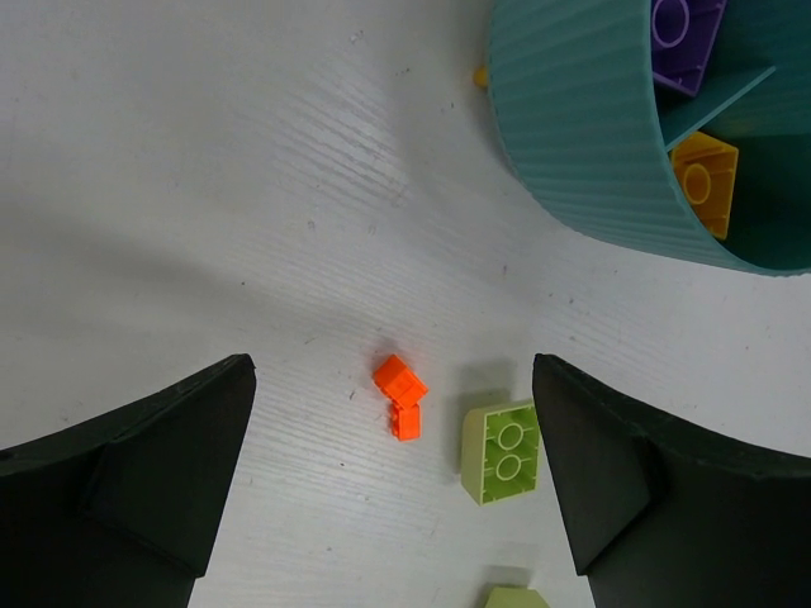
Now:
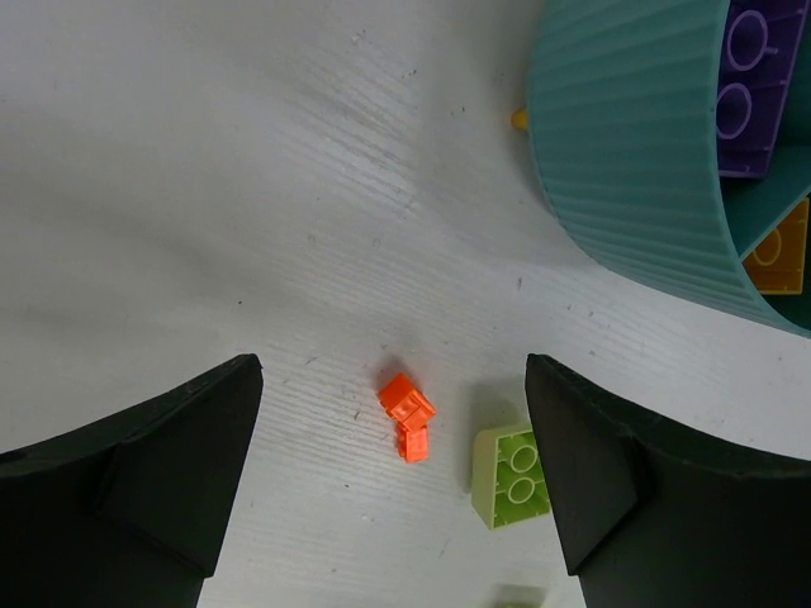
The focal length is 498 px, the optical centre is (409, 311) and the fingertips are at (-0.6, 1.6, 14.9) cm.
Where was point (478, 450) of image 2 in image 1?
[467, 428]
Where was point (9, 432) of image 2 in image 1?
[10, 425]
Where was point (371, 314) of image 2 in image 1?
[367, 298]
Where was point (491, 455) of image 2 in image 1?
[479, 432]
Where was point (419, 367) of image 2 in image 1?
[410, 349]
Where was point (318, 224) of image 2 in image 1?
[317, 211]
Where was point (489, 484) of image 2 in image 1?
[478, 461]
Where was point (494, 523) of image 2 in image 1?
[483, 499]
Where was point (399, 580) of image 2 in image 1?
[392, 559]
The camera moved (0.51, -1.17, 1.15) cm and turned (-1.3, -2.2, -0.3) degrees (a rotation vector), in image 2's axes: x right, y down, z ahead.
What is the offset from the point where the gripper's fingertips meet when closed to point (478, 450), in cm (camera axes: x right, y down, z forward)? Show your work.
In image 1: (467, 428)
Lens distortion: small
Without the rotation = (467, 428) rotated by (1.3, 2.2, 0.3) degrees = (486, 417)
Disparity in y = 417 - 450 = -33 px
Pixels from centre = 417 - 311 = 106 px
Depth = (focal length × move down - pixels from centre × move ahead) / disparity = (498 × (-1.17) - 106 × 1.15) / (-33) = (-582.66 - 121.9) / (-33) = -704.56 / (-33) = 21.4 cm
Right of the camera = (x - centre x) × depth / focal length = (478 - 409) × 21.4 / 498 = 3.0 cm
Down from the camera = (y - centre y) × depth / focal length = (450 - 311) × 21.4 / 498 = 6.0 cm
Offset = (right, down, depth) - fingertips = (3.0, 6.0, 21.4) - (-0.6, 1.6, 14.9) = (3.6, 4.4, 6.5) cm
Would closing now pinch that exact spot? no
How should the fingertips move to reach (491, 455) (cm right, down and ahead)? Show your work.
In image 1: (479, 432)
Lens distortion: small
Without the rotation = (479, 432) rotated by (1.3, 2.2, 0.3) degrees = (498, 421)
Disparity in y = 421 - 455 = -34 px
Pixels from centre = 421 - 311 = 110 px
Depth = (focal length × move down - pixels from centre × move ahead) / disparity = (498 × (-1.17) - 110 × 1.15) / (-34) = (-582.66 - 126.5) / (-34) = -709.16 / (-34) = 20.9 cm
Right of the camera = (x - centre x) × depth / focal length = (491 - 409) × 20.9 / 498 = 3.4 cm
Down from the camera = (y - centre y) × depth / focal length = (455 - 311) × 20.9 / 498 = 6.0 cm
Offset = (right, down, depth) - fingertips = (3.4, 6.0, 20.9) - (-0.6, 1.6, 14.9) = (4.0, 4.4, 6.0) cm
Would closing now pinch that exact spot? no
